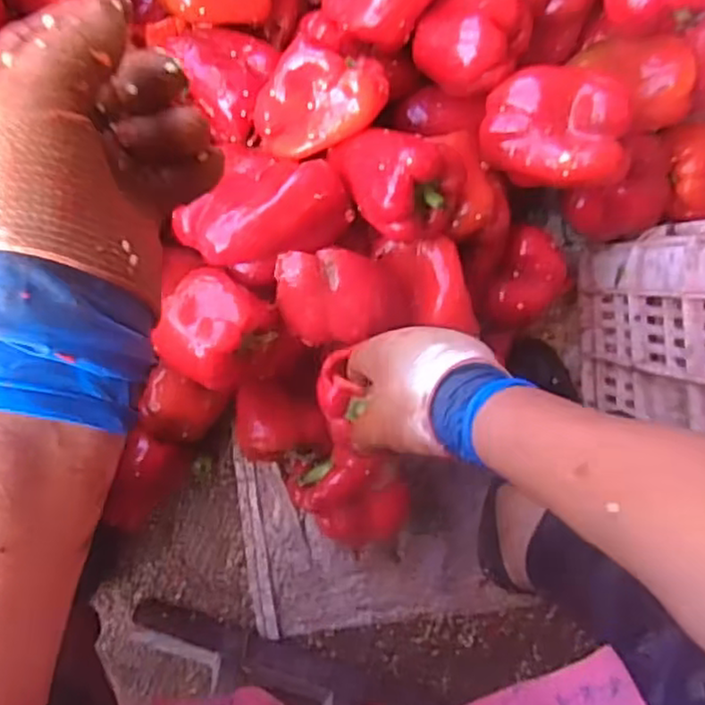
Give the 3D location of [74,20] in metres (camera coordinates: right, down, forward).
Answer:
(-0.091, -0.109, 0.206)

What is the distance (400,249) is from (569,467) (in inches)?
10.41

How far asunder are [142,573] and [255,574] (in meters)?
0.115

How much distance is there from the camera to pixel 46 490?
0.659 ft

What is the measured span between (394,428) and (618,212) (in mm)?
328

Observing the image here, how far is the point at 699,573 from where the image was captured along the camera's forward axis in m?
0.320

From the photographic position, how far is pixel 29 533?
0.199 meters

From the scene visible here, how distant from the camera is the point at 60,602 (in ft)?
0.735

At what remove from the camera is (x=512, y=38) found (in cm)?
59.2

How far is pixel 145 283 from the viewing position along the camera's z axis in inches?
8.53

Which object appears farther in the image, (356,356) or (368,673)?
(368,673)

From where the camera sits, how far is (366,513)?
66.9 centimetres

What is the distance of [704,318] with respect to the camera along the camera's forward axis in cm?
58.1

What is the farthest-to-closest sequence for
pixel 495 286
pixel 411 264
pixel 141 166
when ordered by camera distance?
1. pixel 495 286
2. pixel 411 264
3. pixel 141 166

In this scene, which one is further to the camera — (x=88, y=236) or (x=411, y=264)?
(x=411, y=264)

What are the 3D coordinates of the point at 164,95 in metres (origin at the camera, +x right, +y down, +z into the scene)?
(-0.072, -0.099, 0.248)

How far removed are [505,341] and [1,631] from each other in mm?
527

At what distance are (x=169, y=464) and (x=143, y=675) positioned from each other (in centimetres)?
24.0

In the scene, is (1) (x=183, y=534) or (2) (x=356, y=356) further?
(1) (x=183, y=534)

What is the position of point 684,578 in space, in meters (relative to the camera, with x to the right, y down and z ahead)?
(0.137, 0.092, 0.328)

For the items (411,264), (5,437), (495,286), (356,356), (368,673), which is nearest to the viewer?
(5,437)

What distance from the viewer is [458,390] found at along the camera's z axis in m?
0.453

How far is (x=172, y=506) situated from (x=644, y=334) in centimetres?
47.7
